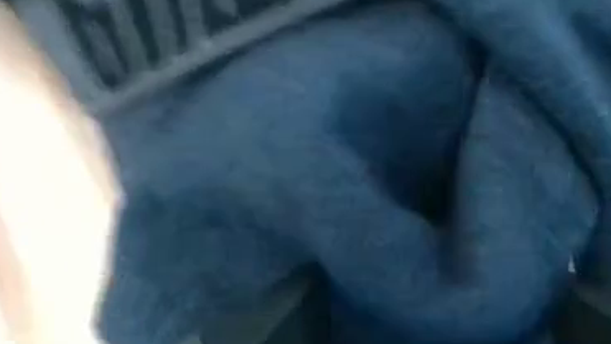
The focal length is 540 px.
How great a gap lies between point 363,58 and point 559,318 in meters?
0.061

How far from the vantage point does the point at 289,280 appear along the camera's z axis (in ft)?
0.326

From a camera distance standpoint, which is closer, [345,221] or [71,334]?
[345,221]

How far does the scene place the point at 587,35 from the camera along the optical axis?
0.305 ft

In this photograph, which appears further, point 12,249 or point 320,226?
point 12,249

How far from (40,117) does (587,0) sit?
0.178 m

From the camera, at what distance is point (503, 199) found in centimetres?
8.9

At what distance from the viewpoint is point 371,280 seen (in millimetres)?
92

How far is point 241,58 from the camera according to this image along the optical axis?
11.1 centimetres

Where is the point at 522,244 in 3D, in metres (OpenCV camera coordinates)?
(0.038, 0.012, 0.088)

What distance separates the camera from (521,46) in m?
0.090

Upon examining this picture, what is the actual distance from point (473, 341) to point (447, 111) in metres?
0.042

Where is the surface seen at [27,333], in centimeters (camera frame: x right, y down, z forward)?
(-8.1, 4.8, 16.7)

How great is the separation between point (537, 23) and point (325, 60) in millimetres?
38

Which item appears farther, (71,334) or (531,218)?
(71,334)

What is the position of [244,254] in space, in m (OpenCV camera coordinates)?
(-0.011, 0.016, 0.105)

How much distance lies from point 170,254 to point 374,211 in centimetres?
4.4

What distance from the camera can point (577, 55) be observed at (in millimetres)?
90

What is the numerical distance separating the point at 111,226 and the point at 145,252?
2.83 inches

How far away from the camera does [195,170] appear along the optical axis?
108 mm

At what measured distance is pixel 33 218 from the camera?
18.3 cm
